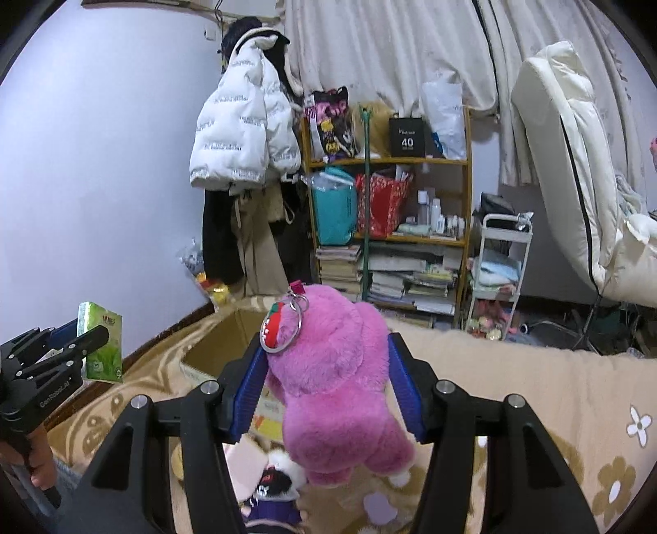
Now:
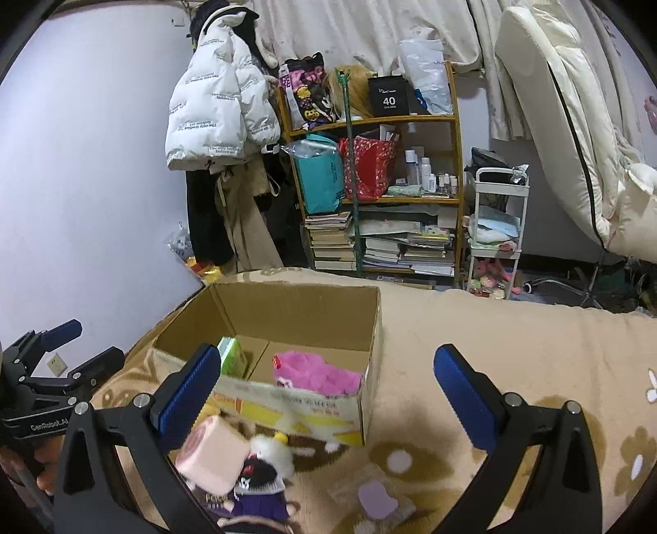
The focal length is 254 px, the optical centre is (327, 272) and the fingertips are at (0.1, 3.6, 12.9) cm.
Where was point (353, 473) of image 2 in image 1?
[359, 485]
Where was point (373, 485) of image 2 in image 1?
[377, 496]
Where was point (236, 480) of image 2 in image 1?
[255, 487]
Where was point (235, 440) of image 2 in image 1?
[256, 453]
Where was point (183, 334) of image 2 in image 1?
[207, 355]
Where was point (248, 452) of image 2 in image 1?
[266, 463]
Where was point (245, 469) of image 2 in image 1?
[264, 478]
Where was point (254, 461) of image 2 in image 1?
[272, 471]
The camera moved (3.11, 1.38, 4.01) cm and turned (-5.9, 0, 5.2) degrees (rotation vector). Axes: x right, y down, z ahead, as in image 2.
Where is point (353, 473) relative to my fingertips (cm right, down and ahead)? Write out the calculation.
Same point in image 1: (359, 485)
Lens distortion: too large to triangulate
Estimated depth: about 19.7 cm
Right of the camera: about 2.6 cm
Down from the camera: about 20.4 cm
From the fingertips = (right, down, depth) - fingertips = (2.6, 20.4, 19.7) - (0.1, 3.6, 12.9) = (2.5, 16.8, 6.8) cm
Between the fingers? no
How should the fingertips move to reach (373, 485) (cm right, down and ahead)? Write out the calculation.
Same point in image 1: (377, 496)
Lens distortion: too large to triangulate
Estimated depth: about 17.6 cm
Right of the camera: about 4.4 cm
Down from the camera: about 20.4 cm
From the fingertips = (right, down, depth) - fingertips = (4.4, 20.4, 17.6) - (0.1, 3.6, 12.9) = (4.3, 16.8, 4.7) cm
Between the fingers? no
